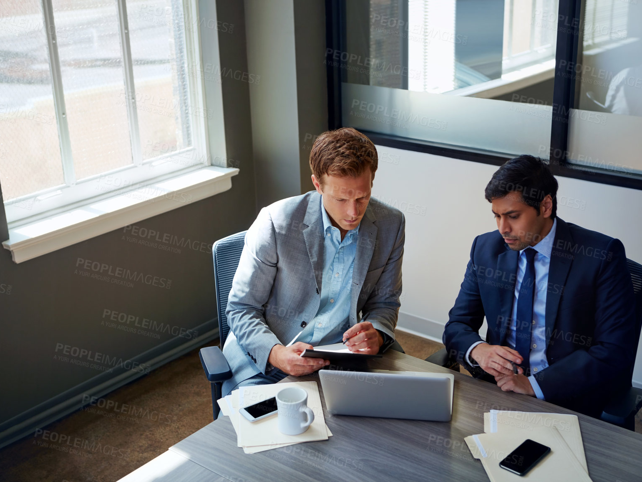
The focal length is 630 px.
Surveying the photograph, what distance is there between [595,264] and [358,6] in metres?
2.19

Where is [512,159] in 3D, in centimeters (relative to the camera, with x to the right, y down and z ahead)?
(65, -27, 212)

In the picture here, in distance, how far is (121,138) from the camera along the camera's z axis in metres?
3.30

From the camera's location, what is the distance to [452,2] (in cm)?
324

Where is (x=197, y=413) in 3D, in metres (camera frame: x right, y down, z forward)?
(-0.61, 0.86, 3.16)

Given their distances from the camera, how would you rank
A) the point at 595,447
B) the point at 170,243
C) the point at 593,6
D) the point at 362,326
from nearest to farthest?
the point at 595,447
the point at 362,326
the point at 593,6
the point at 170,243

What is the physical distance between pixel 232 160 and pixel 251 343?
1.84 meters

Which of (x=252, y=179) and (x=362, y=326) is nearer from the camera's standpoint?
(x=362, y=326)

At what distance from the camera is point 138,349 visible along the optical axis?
11.3 feet

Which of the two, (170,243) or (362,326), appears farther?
(170,243)

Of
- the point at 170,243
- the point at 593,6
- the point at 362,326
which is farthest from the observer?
the point at 170,243

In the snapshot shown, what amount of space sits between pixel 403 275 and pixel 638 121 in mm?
1563

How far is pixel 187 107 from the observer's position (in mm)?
3598

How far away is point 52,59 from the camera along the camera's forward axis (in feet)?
9.54

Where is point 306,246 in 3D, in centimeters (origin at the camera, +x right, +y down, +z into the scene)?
(-5, 2, 222)

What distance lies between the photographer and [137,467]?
111 inches

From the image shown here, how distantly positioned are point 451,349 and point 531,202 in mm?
564

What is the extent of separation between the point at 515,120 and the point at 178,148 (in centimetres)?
185

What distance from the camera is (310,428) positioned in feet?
5.62

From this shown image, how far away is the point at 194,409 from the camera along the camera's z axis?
10.5 feet

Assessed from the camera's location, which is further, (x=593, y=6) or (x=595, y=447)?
(x=593, y=6)

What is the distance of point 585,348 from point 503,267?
0.37m

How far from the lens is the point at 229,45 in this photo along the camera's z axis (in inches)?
140
